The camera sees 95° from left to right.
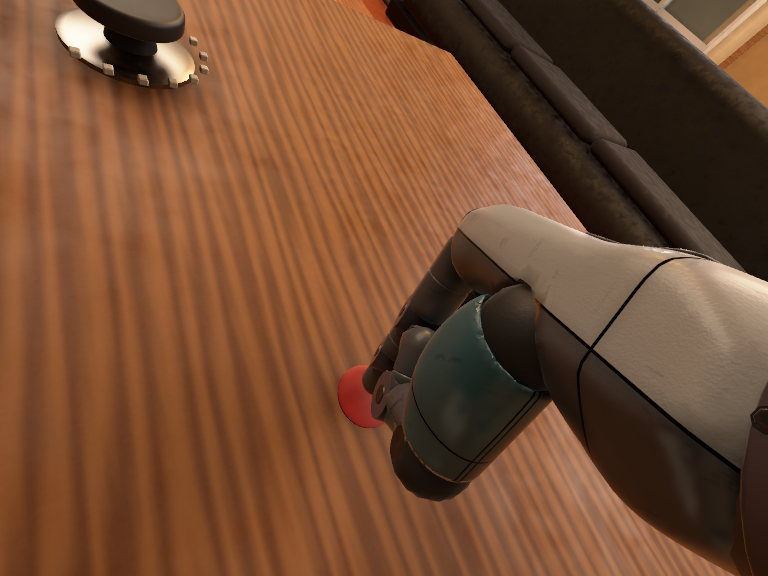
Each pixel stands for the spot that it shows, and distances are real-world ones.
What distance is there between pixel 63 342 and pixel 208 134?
0.186m

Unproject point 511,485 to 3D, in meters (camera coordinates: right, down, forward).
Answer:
(0.089, 0.137, 0.244)

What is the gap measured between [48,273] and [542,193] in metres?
0.608

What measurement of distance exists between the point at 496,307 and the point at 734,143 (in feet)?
10.293

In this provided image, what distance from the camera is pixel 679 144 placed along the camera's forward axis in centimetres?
238.9

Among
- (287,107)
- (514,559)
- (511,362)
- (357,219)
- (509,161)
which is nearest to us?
(511,362)

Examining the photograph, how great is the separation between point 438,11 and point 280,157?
325.1cm

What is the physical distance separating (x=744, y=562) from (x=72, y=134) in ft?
1.086

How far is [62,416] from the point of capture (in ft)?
0.490

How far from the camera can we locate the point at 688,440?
55 millimetres

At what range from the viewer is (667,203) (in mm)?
2041

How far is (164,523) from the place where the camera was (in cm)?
14.7

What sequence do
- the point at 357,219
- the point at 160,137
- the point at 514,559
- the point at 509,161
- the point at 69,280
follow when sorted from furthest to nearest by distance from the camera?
1. the point at 509,161
2. the point at 357,219
3. the point at 160,137
4. the point at 514,559
5. the point at 69,280

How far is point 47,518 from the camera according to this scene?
13.2 cm

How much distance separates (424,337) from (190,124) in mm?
252

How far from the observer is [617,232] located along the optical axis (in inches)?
79.19

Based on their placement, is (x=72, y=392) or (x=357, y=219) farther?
(x=357, y=219)

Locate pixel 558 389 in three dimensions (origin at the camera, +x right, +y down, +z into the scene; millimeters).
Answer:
(40, 23, 80)

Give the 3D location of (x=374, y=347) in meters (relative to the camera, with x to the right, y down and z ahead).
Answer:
(-0.007, 0.042, 0.248)

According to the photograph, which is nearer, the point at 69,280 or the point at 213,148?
the point at 69,280

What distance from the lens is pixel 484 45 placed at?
2552 millimetres

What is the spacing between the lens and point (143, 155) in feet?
0.779

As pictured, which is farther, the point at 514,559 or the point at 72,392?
the point at 514,559
